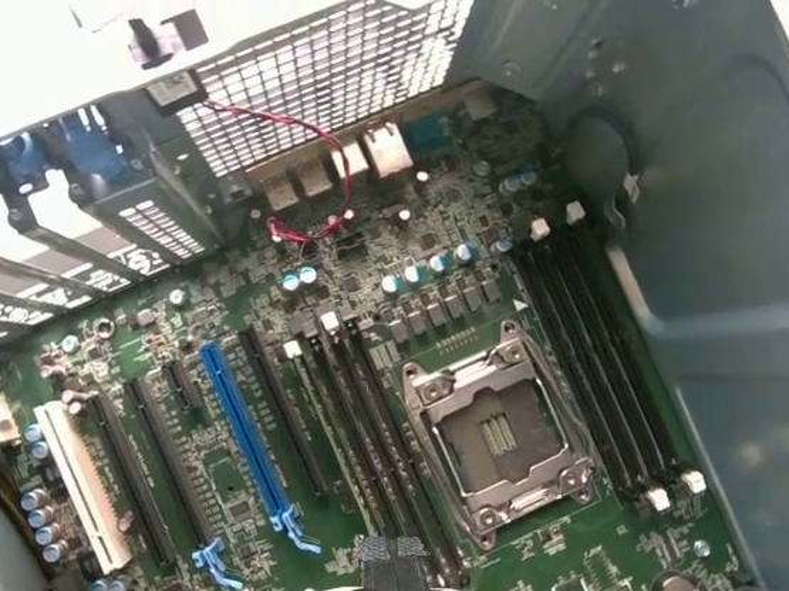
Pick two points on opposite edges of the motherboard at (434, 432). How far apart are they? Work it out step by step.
Real span ≈ 30.8 cm
Opposite edges: (85, 577), (643, 346)
Span in pixels = sqrt((643 - 85)^2 + (577 - 346)^2) = 604 px
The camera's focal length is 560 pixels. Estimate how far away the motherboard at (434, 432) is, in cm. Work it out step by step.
Distance from the camera = focal length * real span / span in pixels = 560 * 30.8 / 604 = 28.6 cm
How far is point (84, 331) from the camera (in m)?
0.28
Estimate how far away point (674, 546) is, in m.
0.29
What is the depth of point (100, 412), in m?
0.27
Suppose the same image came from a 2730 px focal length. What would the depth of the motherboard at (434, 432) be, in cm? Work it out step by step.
Distance from the camera = focal length * real span / span in pixels = 2730 * 30.8 / 604 = 139.2 cm
